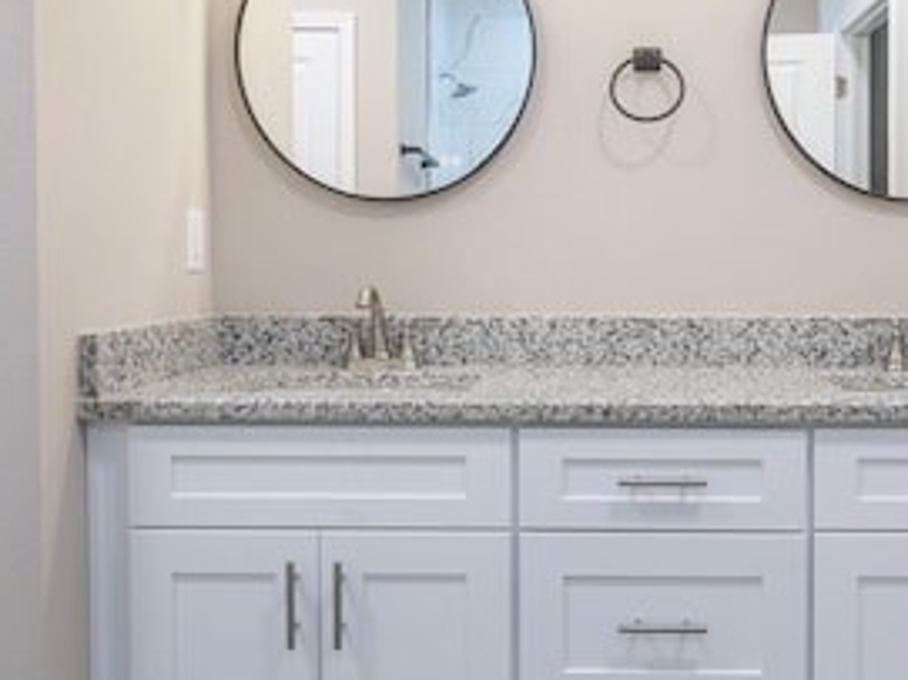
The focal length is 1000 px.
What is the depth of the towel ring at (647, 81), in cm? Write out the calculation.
Edge pixels: (605, 85), (688, 85)
Real span ≈ 17.1 cm
Span in the image = 688 − 605 = 83 px
Distance from the camera = focal length × real span / span in the image = 1000 × 17.1 / 83 = 206.0 cm
